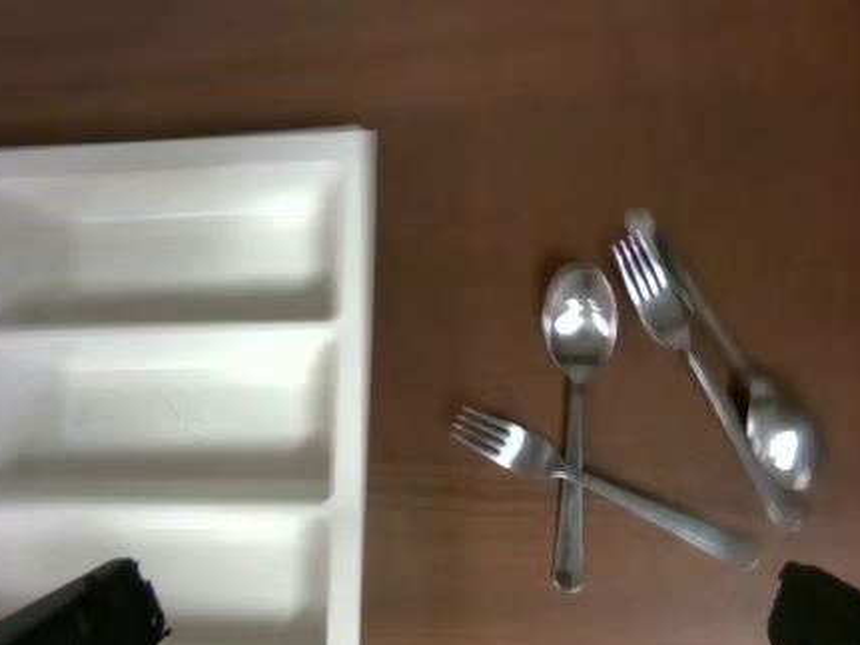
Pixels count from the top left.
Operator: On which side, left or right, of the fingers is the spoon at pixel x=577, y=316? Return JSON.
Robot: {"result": "right"}
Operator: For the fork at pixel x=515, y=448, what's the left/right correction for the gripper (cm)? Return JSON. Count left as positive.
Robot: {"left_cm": -3.3}
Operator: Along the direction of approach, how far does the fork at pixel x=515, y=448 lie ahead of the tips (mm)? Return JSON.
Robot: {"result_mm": 270}
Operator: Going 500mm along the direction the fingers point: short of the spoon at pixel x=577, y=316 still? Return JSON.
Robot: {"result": false}
